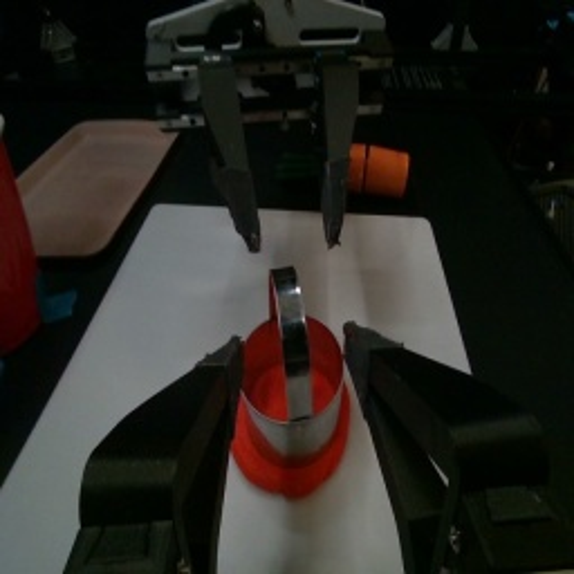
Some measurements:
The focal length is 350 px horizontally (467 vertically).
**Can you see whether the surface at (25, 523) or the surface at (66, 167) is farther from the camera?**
The surface at (66, 167).

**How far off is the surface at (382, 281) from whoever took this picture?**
273 millimeters.

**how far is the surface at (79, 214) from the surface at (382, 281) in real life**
292 millimeters.

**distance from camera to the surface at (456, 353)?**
231 millimeters.

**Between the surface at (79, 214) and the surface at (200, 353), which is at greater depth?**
The surface at (79, 214).

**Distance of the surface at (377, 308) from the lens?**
257 millimeters.

